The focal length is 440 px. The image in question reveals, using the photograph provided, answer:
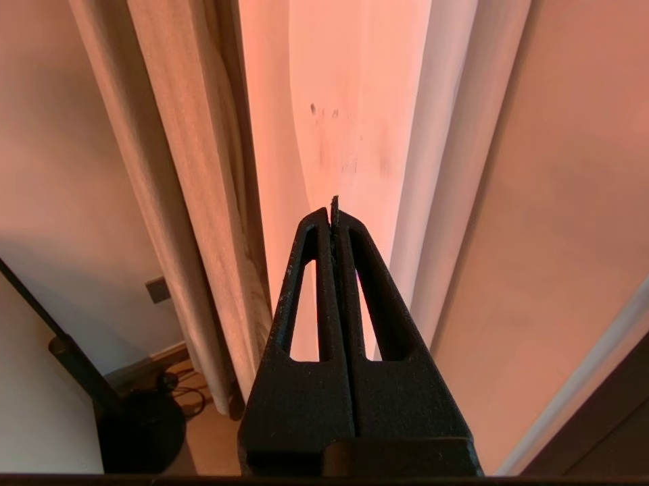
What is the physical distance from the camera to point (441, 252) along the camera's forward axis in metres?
0.48

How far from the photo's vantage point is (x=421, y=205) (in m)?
0.37

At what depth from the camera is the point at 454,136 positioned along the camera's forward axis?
389 mm

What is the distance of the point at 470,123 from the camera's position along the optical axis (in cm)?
38.4

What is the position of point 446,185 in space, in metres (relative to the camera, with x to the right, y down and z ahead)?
(0.114, -0.053, 0.423)

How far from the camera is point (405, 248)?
39.4 cm

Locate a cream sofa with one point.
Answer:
[15, 377]

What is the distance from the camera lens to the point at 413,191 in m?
0.35

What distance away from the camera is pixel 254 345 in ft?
2.67

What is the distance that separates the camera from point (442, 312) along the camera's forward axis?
618 mm

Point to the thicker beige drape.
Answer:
(184,202)

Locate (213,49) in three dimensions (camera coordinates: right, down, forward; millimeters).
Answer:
(-114, -199, 447)
